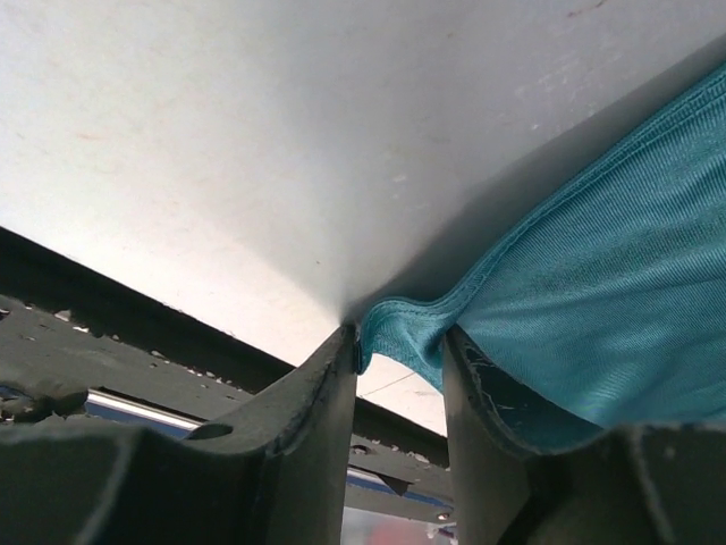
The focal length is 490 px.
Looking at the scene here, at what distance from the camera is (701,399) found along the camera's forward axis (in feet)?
0.62

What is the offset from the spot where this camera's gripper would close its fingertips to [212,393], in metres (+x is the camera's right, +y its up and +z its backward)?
(-0.067, -0.027, -0.039)

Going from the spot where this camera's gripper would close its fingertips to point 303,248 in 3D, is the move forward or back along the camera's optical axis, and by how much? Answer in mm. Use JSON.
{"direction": "back", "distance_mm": 37}

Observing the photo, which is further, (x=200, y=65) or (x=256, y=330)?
(x=256, y=330)

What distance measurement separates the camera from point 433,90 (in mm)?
76

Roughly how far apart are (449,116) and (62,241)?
8.9 cm

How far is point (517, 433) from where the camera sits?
0.218 feet

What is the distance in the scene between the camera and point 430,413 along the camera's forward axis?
21.5 centimetres

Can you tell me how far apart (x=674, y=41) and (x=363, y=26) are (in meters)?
0.04

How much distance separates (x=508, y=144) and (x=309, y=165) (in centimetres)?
3.6

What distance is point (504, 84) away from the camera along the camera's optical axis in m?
0.07

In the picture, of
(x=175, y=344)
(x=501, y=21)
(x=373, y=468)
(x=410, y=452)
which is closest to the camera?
(x=501, y=21)

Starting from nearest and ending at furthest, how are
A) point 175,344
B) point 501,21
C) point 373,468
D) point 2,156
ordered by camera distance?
1. point 501,21
2. point 2,156
3. point 175,344
4. point 373,468

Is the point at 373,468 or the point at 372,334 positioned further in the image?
the point at 373,468

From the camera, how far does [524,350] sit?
155 millimetres

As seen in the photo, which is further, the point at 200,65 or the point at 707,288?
the point at 707,288

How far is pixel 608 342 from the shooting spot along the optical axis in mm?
150

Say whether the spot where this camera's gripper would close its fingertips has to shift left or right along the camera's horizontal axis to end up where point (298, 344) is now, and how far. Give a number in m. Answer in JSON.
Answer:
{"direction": "left", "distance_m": 0.031}

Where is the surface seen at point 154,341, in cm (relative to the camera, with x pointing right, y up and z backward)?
(-6.5, -2.1, -15.7)

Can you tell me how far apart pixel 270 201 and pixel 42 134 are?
0.129ft

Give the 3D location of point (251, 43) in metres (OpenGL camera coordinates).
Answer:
(-0.016, 0.033, -0.071)

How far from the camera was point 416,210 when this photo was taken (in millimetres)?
100

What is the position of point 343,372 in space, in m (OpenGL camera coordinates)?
(-0.004, -0.023, -0.110)

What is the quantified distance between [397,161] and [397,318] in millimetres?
56

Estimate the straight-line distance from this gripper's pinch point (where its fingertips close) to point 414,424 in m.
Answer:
0.12

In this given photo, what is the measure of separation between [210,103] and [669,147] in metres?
0.08

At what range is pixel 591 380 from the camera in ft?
0.58
